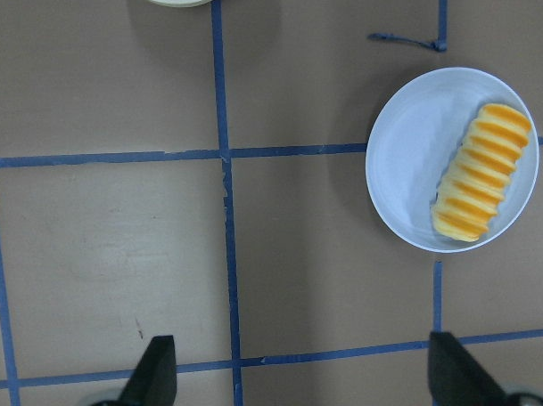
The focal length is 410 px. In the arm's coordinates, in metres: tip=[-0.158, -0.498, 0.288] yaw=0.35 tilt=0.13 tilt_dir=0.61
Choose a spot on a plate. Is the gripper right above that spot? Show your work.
Plate: pixel (407, 157)
Going straight down, the gripper lands at: (247, 225)
Error right in the picture ≈ 0.181 m
Error up in the picture ≈ 0.071 m
Picture right, in the arm's axes = (cos(yaw), sin(yaw)) = (cos(0.35), sin(0.35)) = (0.939, 0.343)
Picture up, in the arm's axes = (-sin(yaw), cos(yaw)) = (-0.343, 0.939)
Move = error right × picture right + error up × picture up = 0.181 × (0.939, 0.343) + 0.071 × (-0.343, 0.939) = (0.146, 0.129) m
Goal = tip + move = (-0.158, -0.498) + (0.146, 0.129) = (-0.012, -0.369) m
Distance to move = √(0.146² + 0.129²) = 0.195 m
Lined up (within 0.02 m)? 0.195 ≥ 0.02, so no
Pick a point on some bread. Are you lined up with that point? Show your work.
Bread: pixel (479, 183)
Going straight down, the gripper lands at: (247, 225)
Error right in the picture ≈ 0.243 m
Error up in the picture ≈ 0.041 m
Picture right, in the arm's axes = (cos(yaw), sin(yaw)) = (cos(0.35), sin(0.35)) = (0.939, 0.343)
Picture up, in the arm's axes = (-sin(yaw), cos(yaw)) = (-0.343, 0.939)
Move = error right × picture right + error up × picture up = 0.243 × (0.939, 0.343) + 0.041 × (-0.343, 0.939) = (0.214, 0.122) m
Goal = tip + move = (-0.158, -0.498) + (0.214, 0.122) = (0.056, -0.376) m
Distance to move = √(0.214² + 0.122²) = 0.246 m
Lined up (within 0.02 m)? 0.246 ≥ 0.02, so no
